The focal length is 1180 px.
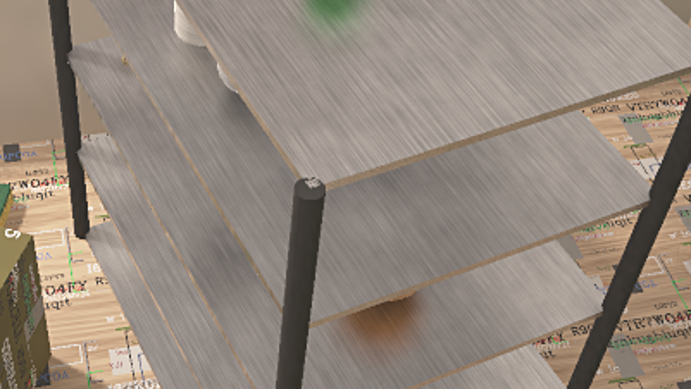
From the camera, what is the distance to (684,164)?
0.89 m

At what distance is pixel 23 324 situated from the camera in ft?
3.80

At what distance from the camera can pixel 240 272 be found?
1.01 m

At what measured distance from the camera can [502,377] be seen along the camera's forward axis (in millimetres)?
1132

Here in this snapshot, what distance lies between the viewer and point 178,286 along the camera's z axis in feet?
3.84

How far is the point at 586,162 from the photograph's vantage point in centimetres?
94.5

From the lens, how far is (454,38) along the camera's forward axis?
81.6cm
